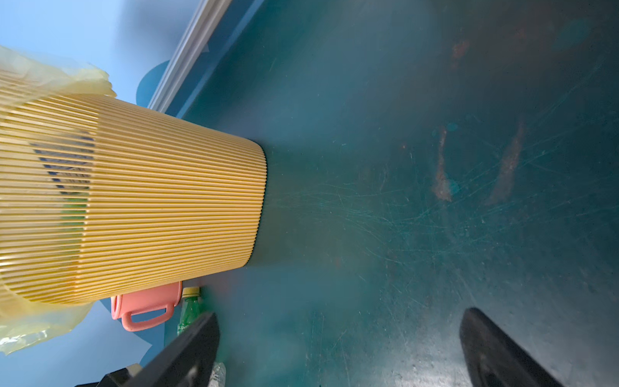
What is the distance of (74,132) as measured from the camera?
257 millimetres

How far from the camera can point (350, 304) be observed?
0.27 metres

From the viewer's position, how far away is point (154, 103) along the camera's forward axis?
0.64 meters

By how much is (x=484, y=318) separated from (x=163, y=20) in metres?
0.62

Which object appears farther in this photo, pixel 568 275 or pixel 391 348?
pixel 391 348

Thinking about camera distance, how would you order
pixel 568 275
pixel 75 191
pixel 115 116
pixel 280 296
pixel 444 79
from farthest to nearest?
pixel 280 296
pixel 115 116
pixel 75 191
pixel 444 79
pixel 568 275

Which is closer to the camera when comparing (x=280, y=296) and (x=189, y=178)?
(x=189, y=178)

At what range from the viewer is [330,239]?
29.5 centimetres

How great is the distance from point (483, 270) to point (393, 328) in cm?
9.3

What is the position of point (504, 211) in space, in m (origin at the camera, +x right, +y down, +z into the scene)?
(0.135, 0.011, 0.169)

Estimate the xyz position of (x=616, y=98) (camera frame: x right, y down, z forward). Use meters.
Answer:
(0.175, -0.050, 0.129)

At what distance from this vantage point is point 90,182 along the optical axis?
266 millimetres

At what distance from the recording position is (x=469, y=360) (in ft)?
0.29

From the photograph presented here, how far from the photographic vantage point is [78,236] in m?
0.27

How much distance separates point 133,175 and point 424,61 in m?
0.31

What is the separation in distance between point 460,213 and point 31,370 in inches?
34.73

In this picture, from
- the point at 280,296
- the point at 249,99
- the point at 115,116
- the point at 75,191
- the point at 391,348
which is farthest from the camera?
the point at 249,99

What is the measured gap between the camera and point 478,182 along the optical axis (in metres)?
0.18

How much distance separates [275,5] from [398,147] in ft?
1.14

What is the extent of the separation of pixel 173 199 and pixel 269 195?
0.13 meters

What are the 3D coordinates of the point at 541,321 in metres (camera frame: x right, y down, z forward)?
(0.144, 0.074, 0.153)

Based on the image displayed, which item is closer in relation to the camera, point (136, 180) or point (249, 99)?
point (136, 180)

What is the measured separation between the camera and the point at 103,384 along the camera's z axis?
32.0 cm
